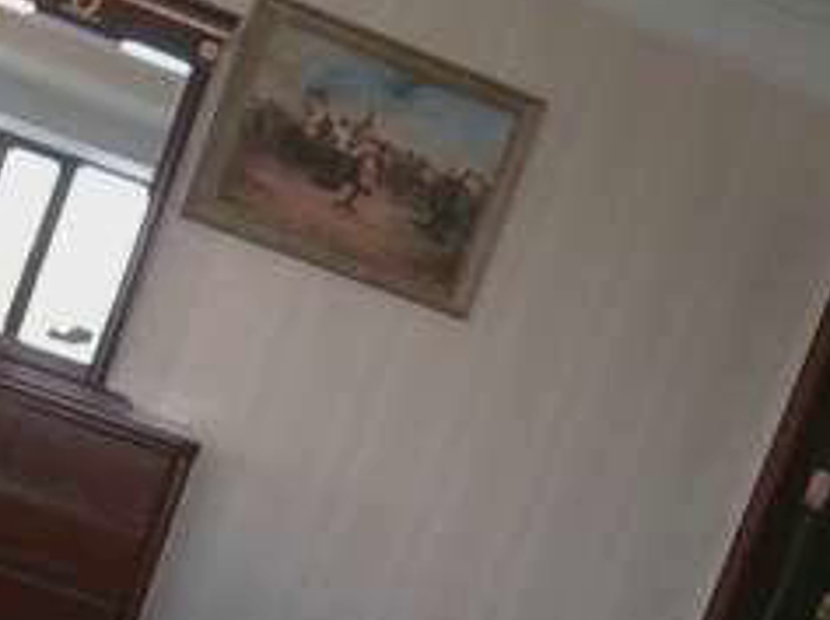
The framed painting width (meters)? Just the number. 0.78
